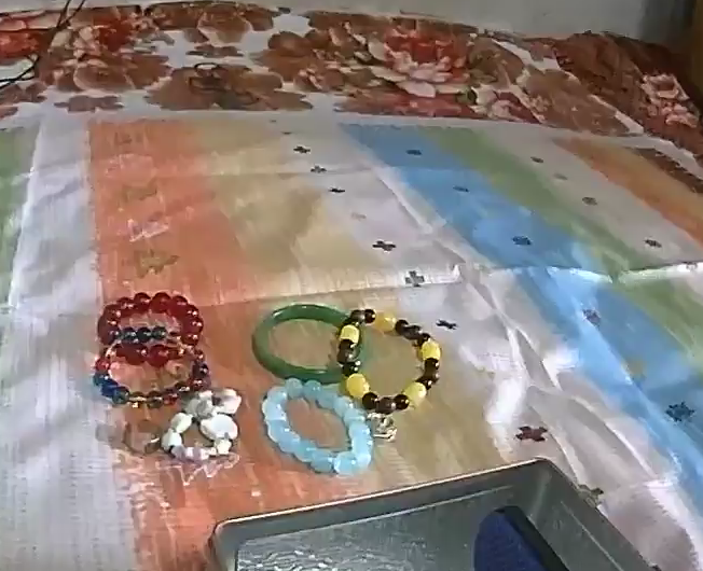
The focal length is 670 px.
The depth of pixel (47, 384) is three hundred forty-five millimetres.
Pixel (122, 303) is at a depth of four hundred twenty-eight millimetres.
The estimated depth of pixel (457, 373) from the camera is four hundred nineteen millimetres.
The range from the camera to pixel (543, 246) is six hundred six millimetres.
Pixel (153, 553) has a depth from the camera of two hundred sixty-three millimetres.
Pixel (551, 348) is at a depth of four hundred sixty-four millimetres.
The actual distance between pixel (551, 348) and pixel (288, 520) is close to two hundred ninety-eight millimetres.
